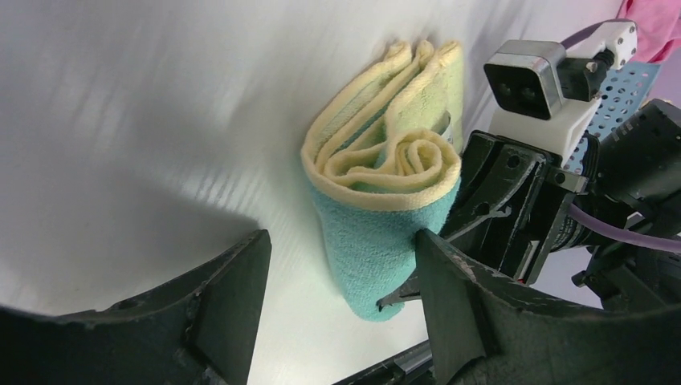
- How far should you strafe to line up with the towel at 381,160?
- 1.7 cm to the right
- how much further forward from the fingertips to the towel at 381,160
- 2.3 cm
